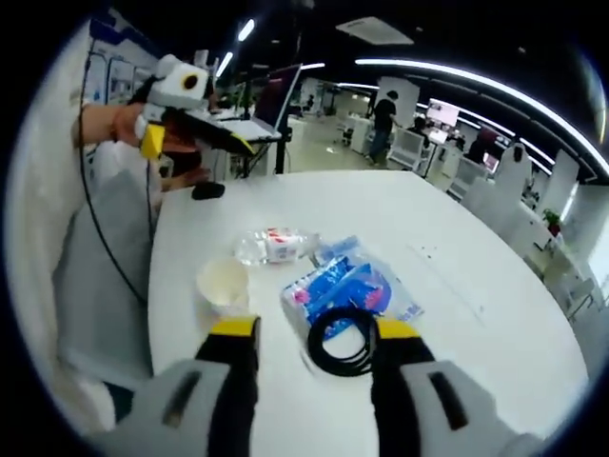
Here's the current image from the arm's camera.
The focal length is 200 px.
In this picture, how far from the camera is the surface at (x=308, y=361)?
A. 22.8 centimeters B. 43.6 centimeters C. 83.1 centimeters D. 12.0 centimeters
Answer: A.
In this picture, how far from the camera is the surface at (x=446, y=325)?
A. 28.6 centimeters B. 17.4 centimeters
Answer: A.
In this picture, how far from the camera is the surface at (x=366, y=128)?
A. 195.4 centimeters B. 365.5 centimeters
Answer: B.
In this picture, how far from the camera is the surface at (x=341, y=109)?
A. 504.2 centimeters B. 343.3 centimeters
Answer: A.
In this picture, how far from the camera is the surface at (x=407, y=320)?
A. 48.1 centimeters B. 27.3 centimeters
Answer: B.
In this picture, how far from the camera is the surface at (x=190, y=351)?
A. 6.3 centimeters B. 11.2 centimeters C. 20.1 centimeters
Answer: C.
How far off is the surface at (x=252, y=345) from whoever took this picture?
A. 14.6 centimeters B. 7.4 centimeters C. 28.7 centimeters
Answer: B.
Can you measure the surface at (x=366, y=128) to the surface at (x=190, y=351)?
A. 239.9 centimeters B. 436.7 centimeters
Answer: B.
